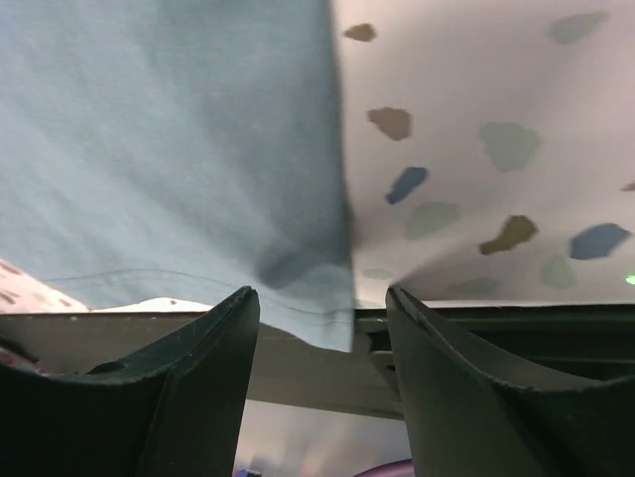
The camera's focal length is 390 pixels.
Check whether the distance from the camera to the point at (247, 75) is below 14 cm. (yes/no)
Yes.
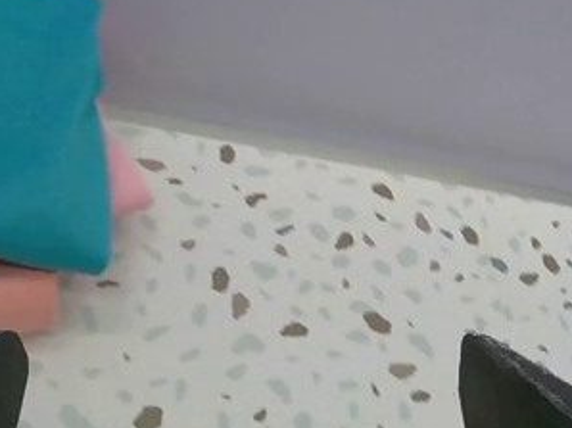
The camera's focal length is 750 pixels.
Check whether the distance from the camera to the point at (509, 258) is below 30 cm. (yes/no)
No.
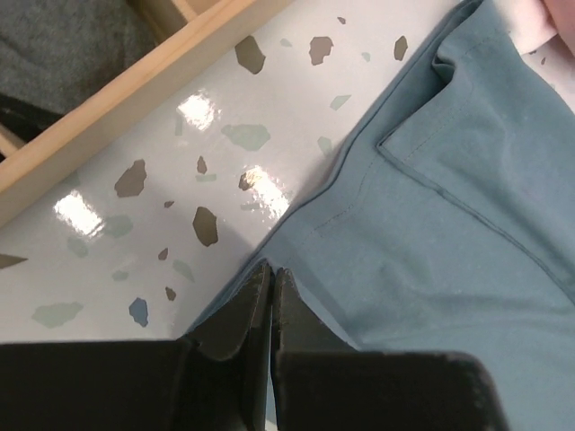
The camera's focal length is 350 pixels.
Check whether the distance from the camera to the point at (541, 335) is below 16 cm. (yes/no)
No.
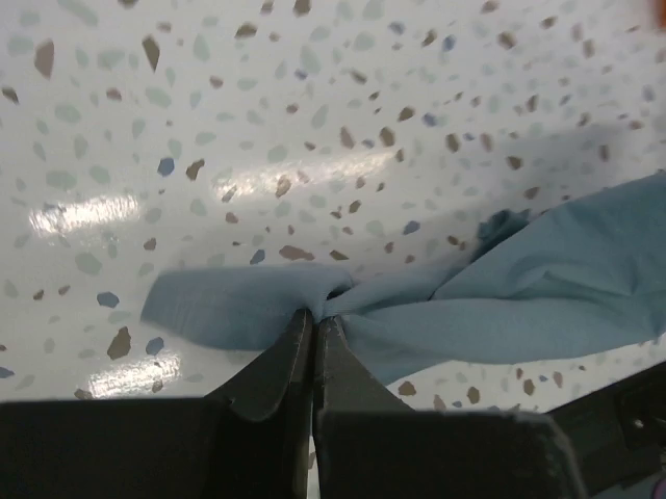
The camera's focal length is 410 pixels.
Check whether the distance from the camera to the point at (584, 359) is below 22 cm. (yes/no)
No.
